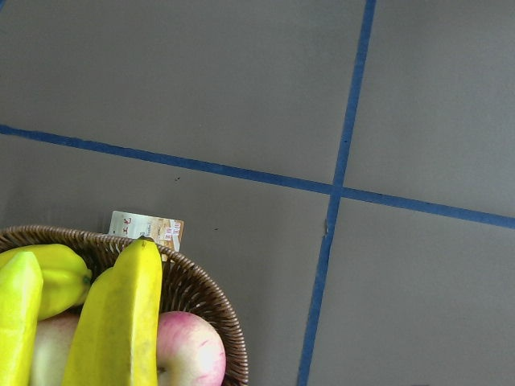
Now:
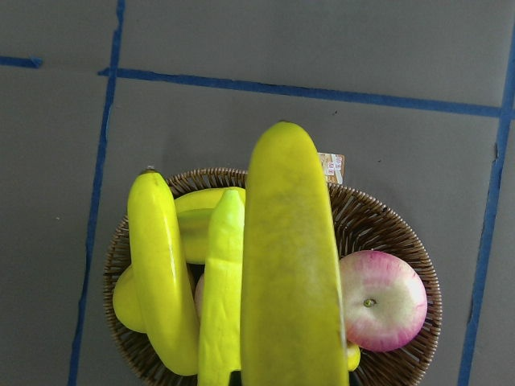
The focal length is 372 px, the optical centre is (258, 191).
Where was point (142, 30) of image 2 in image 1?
[2, 84]
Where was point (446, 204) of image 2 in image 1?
[276, 277]
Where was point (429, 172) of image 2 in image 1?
[262, 243]
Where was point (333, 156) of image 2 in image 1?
[172, 221]
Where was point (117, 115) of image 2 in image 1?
out of view
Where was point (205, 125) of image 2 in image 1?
[52, 181]
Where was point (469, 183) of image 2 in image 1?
[299, 257]
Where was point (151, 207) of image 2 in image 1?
out of view
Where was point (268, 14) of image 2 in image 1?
[122, 79]
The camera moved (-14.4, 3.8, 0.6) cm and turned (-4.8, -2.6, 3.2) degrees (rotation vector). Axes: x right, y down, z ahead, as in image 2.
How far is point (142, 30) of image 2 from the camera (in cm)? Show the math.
In image 1: (2, 84)
Lens distortion: small
Corrected for the turn = (2, 84) rotated by (4.8, 2.6, -3.2) degrees = (14, 67)
Disparity in x = 14 − 142 = -128 px
Pixels from centre = 14 − 258 = -244 px
Depth = (focal length × move right − pixels from centre × move ahead) / disparity = (372 × (-14.4) − (-244) × 0.6) / (-128) = (-5356.8 − (-146.4)) / (-128) = -5210.4 / (-128) = 40.7 cm
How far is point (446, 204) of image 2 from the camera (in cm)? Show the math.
In image 1: (276, 277)
Lens distortion: small
Corrected for the turn = (276, 277) rotated by (4.8, 2.6, -3.2) degrees = (296, 243)
Disparity in x = 296 − 446 = -150 px
Pixels from centre = 296 − 258 = 38 px
Depth = (focal length × move right − pixels from centre × move ahead) / disparity = (372 × (-14.4) − 38 × 0.6) / (-150) = (-5356.8 − 22.8) / (-150) = -5379.6 / (-150) = 35.9 cm
